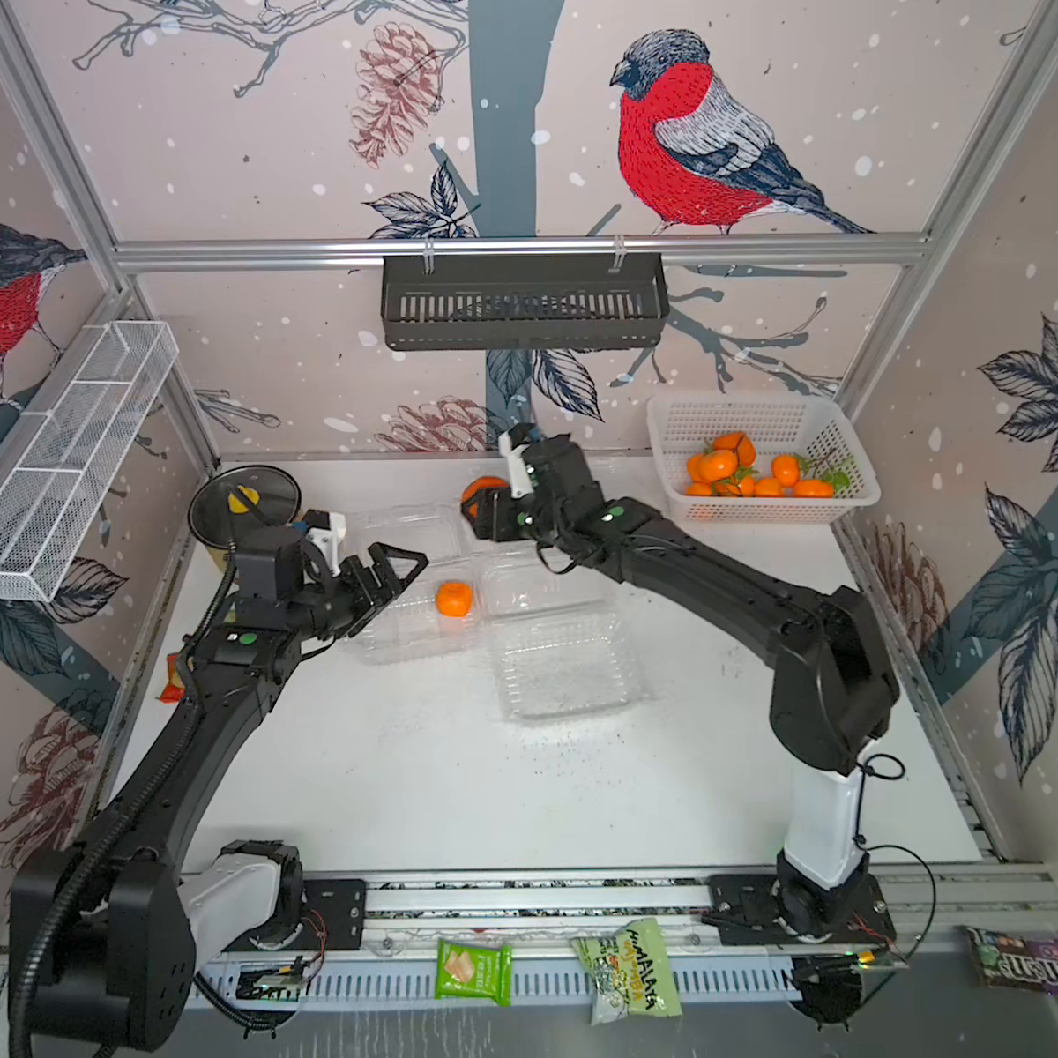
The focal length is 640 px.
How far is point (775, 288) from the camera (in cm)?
102.6
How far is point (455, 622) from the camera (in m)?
0.986
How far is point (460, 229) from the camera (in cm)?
95.7
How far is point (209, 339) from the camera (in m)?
1.088
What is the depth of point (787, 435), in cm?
122.3
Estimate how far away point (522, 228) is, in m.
0.957
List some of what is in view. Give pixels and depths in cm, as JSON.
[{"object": "reddish orange right container", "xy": [741, 443], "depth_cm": 114.3}, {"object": "black hanging wire basket", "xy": [599, 300], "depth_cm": 95.6}]
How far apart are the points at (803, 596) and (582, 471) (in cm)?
25.1
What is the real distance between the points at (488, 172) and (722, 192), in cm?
33.5
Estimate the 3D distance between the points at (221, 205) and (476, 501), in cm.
57.0
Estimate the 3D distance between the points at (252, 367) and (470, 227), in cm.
45.0
